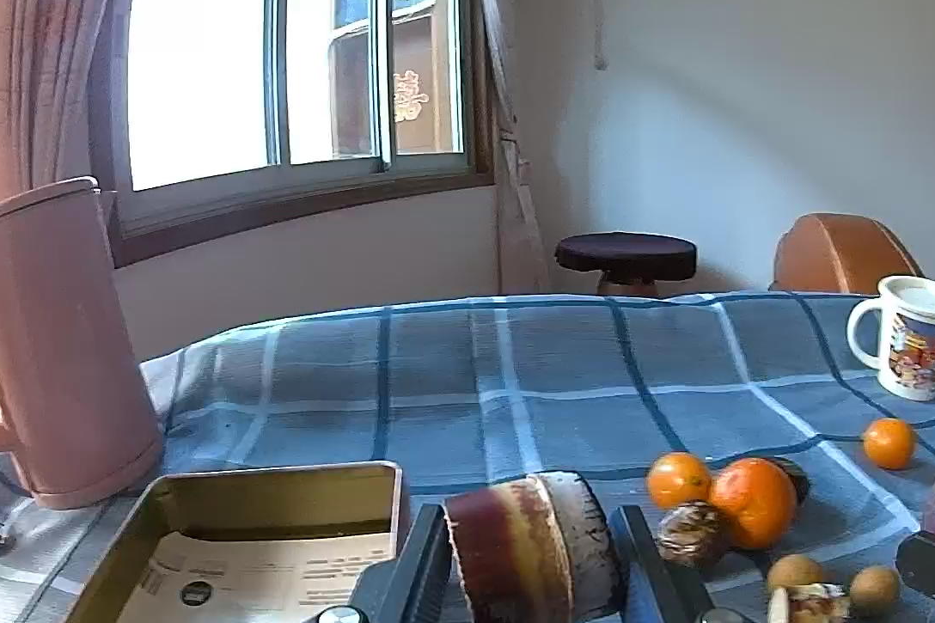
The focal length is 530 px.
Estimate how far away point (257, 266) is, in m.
1.25
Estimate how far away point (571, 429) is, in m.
0.37
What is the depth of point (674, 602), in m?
0.08
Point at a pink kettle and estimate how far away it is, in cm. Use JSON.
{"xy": [78, 429], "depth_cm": 27.8}
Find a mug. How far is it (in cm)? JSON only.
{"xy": [923, 316], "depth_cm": 36.2}
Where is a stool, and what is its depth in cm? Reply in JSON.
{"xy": [627, 262], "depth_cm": 211.4}
